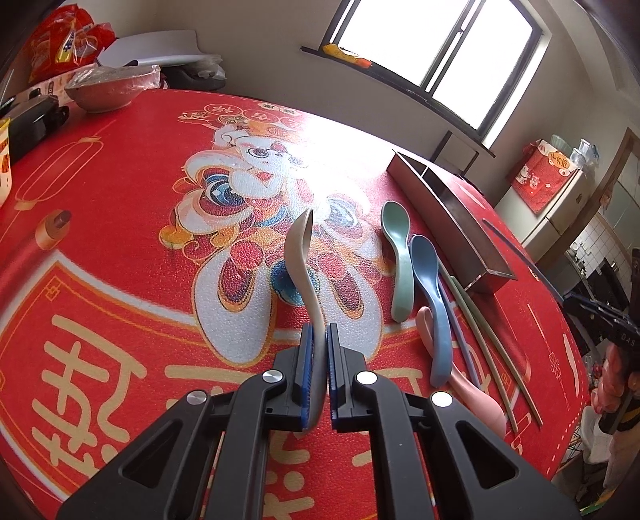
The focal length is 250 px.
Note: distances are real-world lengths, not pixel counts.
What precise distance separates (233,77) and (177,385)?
1.30 meters

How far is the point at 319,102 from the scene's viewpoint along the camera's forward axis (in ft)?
3.53

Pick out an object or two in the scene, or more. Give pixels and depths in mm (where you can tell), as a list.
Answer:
- covered bowl (108, 89)
- red snack bag (59, 45)
- blue spoon (430, 288): 198 mm
- green spoon (399, 255): 202 mm
- pink spoon (473, 392): 141 mm
- beige spoon (301, 255): 137 mm

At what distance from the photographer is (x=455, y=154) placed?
139.6cm

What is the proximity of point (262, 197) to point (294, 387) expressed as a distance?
182 millimetres

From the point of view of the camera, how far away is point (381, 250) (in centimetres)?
23.1

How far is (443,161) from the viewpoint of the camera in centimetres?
143.9

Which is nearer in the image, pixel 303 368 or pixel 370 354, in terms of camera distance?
pixel 303 368

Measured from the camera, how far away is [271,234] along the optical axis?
0.19 m

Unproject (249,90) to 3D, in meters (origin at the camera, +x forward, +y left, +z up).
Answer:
(0.960, 0.341, 0.874)

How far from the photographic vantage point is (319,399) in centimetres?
9.9

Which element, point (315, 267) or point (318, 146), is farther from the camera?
point (318, 146)

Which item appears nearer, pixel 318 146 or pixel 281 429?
pixel 281 429

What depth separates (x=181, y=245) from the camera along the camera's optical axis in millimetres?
150

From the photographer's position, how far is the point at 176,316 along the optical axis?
119mm

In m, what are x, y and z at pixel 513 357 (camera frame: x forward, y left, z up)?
(0.205, -0.226, -0.105)

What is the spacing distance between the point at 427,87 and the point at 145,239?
169.5 centimetres

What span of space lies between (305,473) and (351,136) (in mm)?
565
